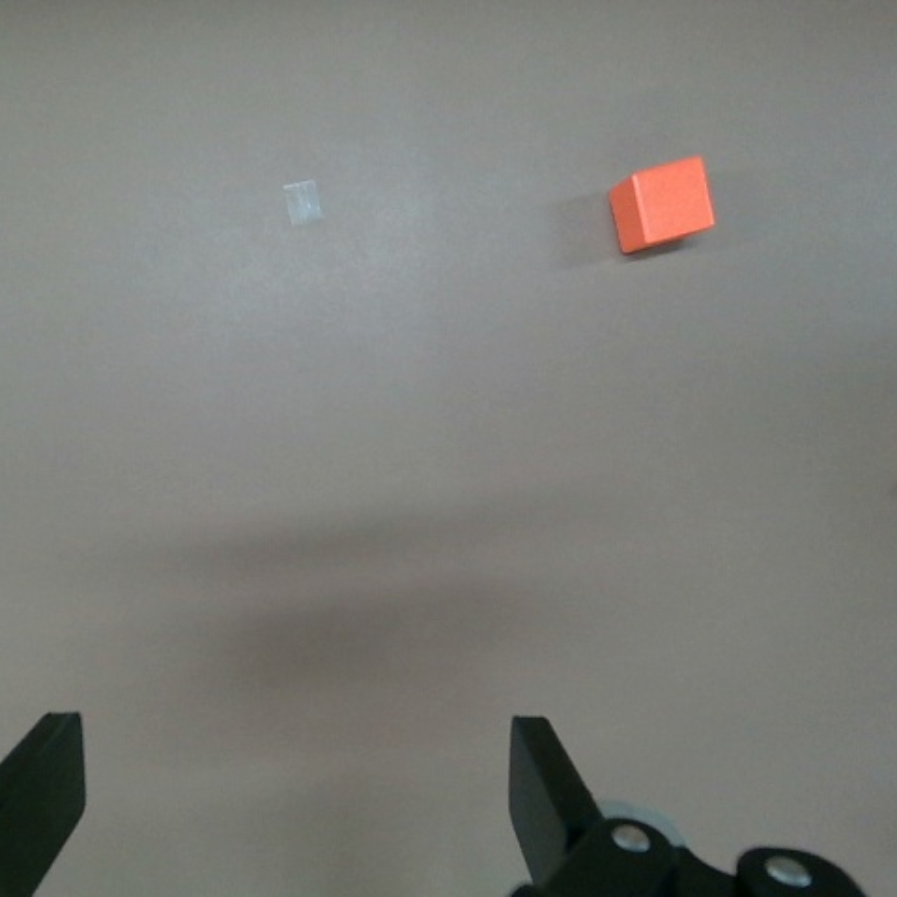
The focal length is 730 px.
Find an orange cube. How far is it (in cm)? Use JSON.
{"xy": [662, 204], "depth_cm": 50.2}
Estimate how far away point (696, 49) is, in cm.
53.0
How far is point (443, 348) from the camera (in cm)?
55.8
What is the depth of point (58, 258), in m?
0.552
